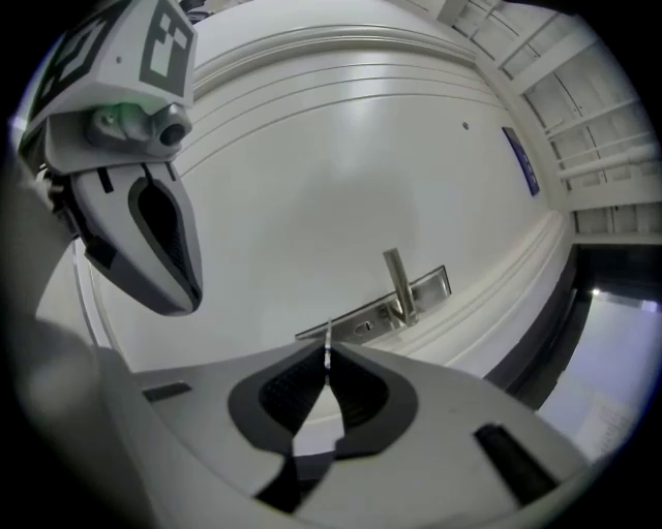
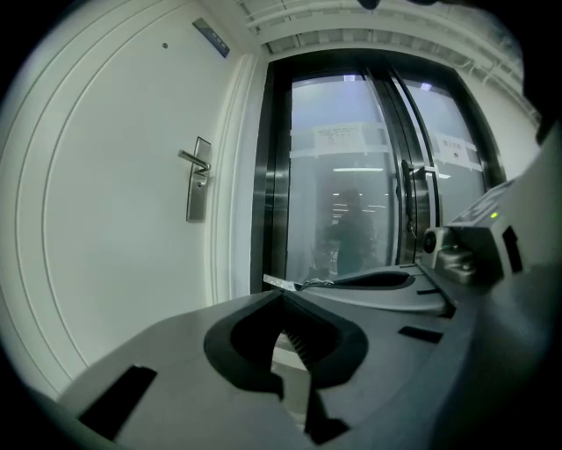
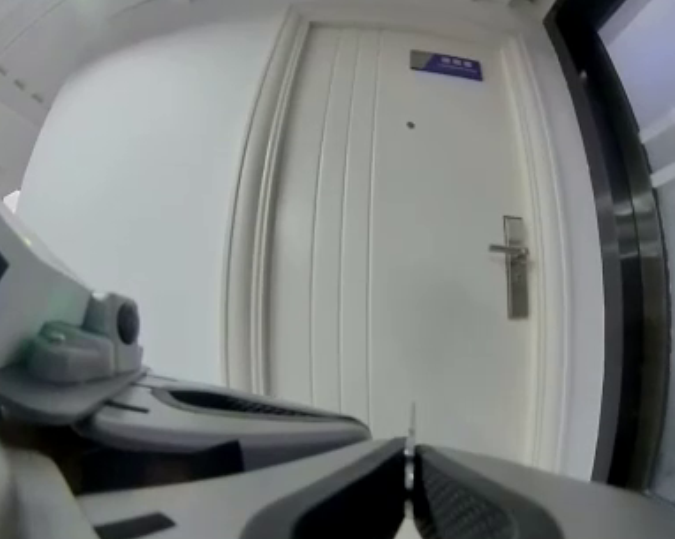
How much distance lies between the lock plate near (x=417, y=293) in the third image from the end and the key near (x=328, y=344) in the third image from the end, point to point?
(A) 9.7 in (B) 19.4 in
A

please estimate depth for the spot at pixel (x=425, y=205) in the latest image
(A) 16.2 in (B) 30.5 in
B

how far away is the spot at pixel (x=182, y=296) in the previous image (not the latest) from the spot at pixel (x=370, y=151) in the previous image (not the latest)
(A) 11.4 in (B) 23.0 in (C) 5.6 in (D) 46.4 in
D

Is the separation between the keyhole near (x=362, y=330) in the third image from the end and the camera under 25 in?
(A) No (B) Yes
B

